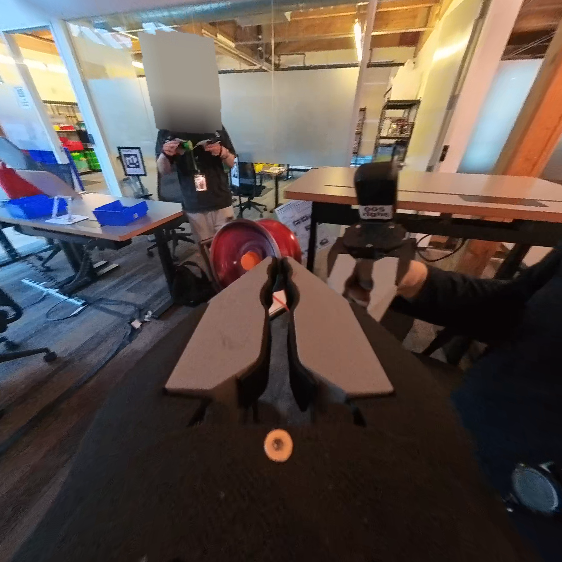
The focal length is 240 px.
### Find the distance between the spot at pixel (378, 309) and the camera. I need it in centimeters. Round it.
Approx. 24 centimeters

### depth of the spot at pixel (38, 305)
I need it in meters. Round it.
Approx. 2.09 meters

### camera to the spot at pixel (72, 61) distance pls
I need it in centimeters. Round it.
Approx. 317 centimeters

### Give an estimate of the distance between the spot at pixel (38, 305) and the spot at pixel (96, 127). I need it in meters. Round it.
Approx. 3.02 meters

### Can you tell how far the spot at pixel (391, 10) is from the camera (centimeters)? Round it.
Approx. 436 centimeters

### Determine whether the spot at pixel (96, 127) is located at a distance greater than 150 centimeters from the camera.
Yes

